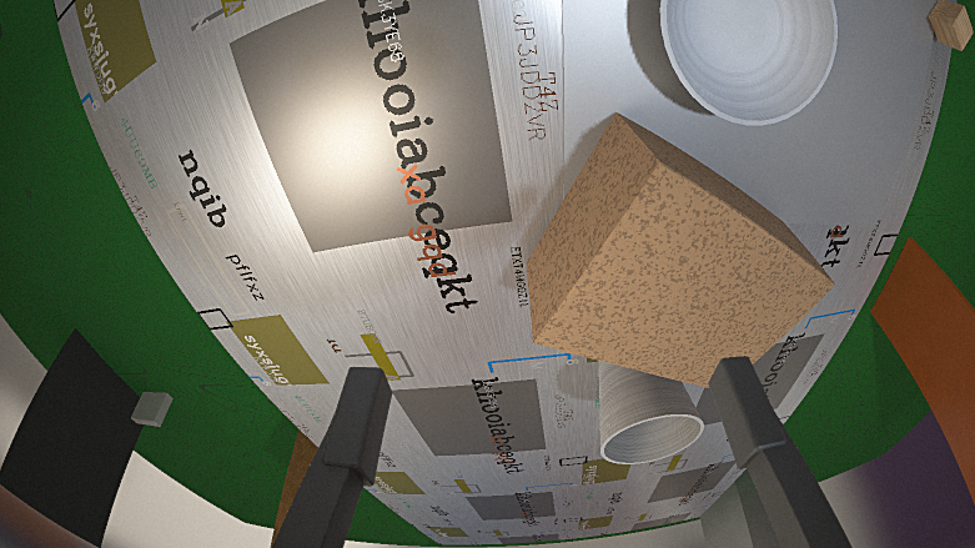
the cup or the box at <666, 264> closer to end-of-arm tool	The box
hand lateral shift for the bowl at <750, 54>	Right by 13.1 centimetres
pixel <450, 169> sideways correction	Left by 5.0 centimetres
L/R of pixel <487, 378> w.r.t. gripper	Left
